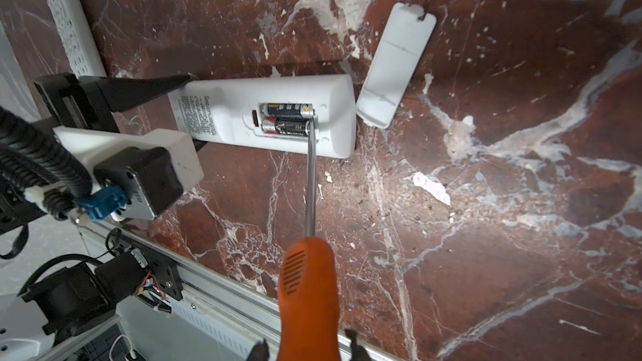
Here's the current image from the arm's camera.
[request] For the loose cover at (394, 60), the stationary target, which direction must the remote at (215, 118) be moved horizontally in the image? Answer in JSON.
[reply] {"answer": "right"}
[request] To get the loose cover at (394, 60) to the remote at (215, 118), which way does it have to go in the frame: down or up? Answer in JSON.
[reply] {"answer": "down"}
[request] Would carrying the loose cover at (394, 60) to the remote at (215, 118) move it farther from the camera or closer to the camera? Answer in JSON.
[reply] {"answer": "farther"}
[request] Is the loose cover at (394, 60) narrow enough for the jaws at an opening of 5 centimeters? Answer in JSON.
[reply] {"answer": true}
